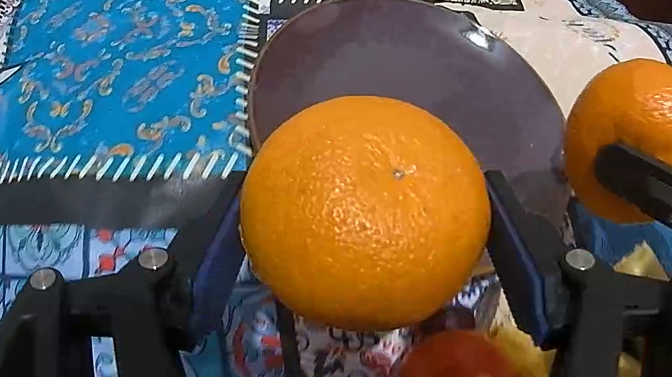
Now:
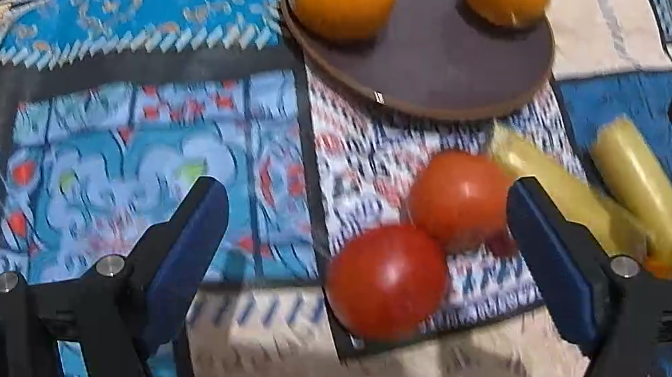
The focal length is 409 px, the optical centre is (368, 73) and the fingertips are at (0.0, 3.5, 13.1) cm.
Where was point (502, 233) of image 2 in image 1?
out of view
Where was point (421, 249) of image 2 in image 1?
out of view
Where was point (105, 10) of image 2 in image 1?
[53, 115]
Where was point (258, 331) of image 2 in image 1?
out of view
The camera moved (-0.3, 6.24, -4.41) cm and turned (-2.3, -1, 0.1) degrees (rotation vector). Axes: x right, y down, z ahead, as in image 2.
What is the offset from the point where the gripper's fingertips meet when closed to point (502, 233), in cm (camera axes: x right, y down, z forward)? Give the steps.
Same point in image 1: out of view, so can't triangulate
Estimated depth: about 17.8 cm
Right of the camera: about 6.4 cm
Down from the camera: about 7.7 cm
From the fingertips = (right, down, depth) - fingertips = (6.4, 7.7, 17.8) - (0.0, 3.5, 13.1) = (6.4, 4.2, 4.7) cm
Is that point where the fingertips would close? no
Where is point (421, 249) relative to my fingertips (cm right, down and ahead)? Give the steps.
Same point in image 1: out of view, so can't triangulate
Estimated depth: about 14.6 cm
Right of the camera: about 2.0 cm
Down from the camera: about 6.8 cm
From the fingertips = (right, down, depth) - fingertips = (2.0, 6.8, 14.6) - (0.0, 3.5, 13.1) = (2.0, 3.3, 1.5) cm
Is that point where the fingertips would close? no
